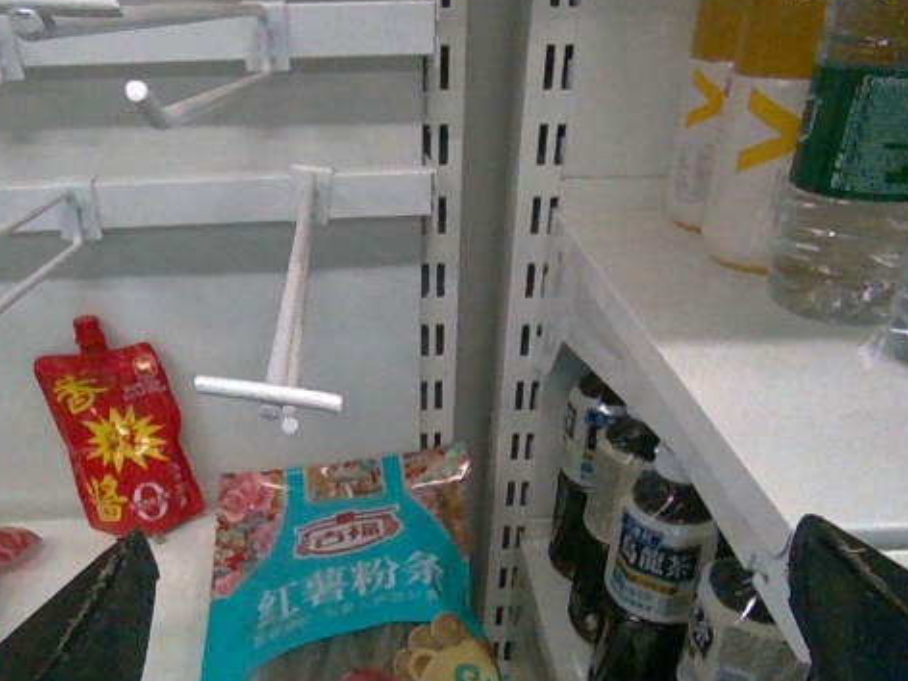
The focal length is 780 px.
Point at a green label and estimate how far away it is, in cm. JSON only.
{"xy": [874, 124], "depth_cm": 32.4}
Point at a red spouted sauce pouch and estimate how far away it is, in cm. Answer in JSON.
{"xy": [114, 404], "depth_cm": 57.4}
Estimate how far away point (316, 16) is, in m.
0.441
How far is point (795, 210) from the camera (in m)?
0.365
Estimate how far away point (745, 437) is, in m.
0.290
